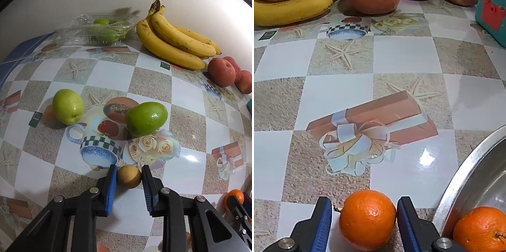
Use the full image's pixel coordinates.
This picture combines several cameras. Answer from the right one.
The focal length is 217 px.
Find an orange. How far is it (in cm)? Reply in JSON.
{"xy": [367, 219], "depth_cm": 10.9}
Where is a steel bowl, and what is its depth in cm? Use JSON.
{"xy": [480, 152], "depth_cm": 12.0}
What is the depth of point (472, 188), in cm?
12.1
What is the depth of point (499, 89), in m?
0.176
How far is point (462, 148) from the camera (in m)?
0.156
